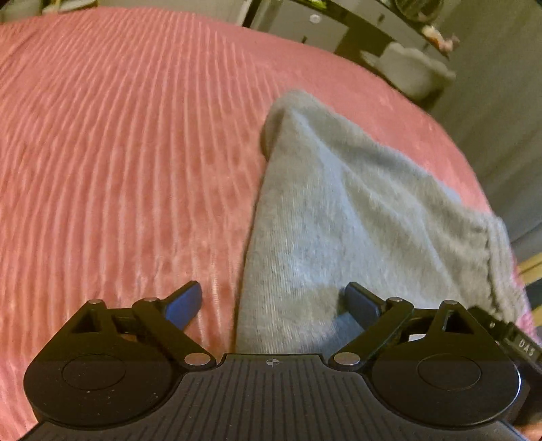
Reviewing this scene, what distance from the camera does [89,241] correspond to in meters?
0.137

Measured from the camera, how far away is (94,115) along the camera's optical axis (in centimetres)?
17.8

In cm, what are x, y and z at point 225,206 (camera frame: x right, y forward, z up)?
(-3.5, 19.0, 1.6)

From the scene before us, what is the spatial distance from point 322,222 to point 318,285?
0.041 metres

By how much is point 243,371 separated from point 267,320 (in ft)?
0.224

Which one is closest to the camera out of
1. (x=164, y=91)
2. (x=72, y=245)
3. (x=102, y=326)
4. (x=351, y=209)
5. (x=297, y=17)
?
(x=102, y=326)

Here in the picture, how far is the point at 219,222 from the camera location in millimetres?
182

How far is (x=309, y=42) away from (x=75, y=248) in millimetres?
1584

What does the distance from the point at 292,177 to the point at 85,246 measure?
0.147 metres

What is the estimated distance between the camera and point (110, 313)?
0.263ft

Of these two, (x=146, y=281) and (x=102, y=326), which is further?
(x=146, y=281)

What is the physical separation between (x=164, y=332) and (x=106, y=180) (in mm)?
143

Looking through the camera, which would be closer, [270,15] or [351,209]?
[351,209]

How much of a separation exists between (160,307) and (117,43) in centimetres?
37.2

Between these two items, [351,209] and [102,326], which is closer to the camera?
[102,326]

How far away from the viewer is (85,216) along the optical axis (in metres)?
0.142

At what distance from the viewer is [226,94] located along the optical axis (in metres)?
0.257

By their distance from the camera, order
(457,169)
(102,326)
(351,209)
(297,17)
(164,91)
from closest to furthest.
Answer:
(102,326), (351,209), (164,91), (457,169), (297,17)

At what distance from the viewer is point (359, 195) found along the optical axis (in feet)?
0.620

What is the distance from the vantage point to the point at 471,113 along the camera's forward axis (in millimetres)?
1109

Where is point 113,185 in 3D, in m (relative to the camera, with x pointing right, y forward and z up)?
(-0.117, 0.160, 0.031)

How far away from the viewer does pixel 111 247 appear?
14.2 cm

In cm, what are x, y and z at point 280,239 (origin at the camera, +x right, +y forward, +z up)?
(0.5, 14.9, -0.7)
